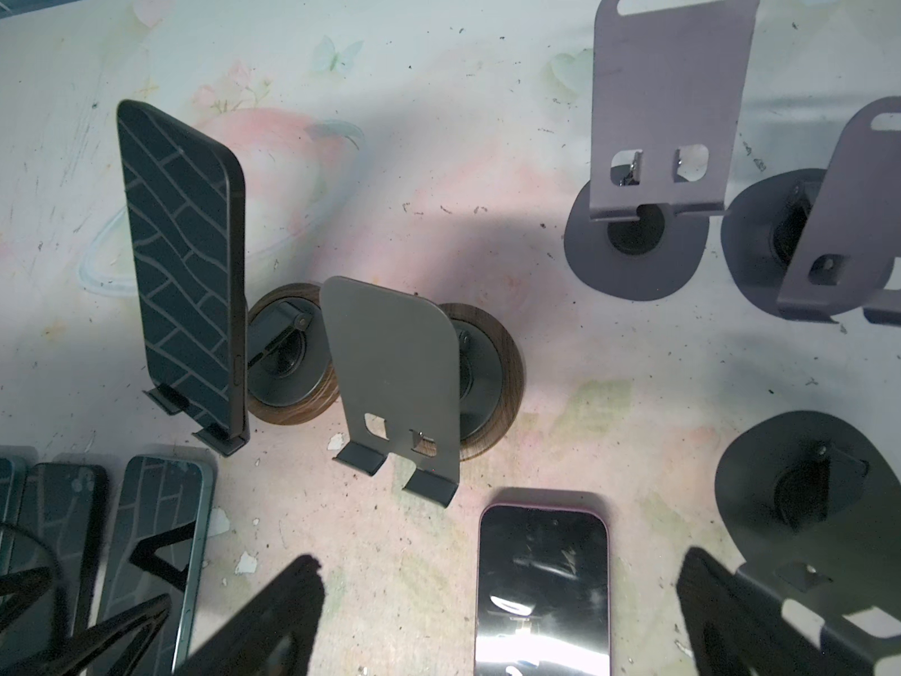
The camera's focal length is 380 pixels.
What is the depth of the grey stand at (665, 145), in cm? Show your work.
Real size: about 6.0 cm
Endpoints: (592, 135), (731, 155)
Size in the image = sqrt((731 - 592)^2 + (155 - 135)^2) = 140 px
Distance = focal length * real size / size in the image = 380 * 6.0 / 140 = 16.3 cm
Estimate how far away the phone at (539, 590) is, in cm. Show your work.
Real size: about 7.0 cm
Endpoints: (477, 590), (608, 590)
Size in the image = 608 - 477 = 131 px
Distance = focal length * real size / size in the image = 380 * 7.0 / 131 = 20.3 cm
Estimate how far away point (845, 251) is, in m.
0.168
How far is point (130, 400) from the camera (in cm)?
29.6
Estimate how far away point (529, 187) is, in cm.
25.8
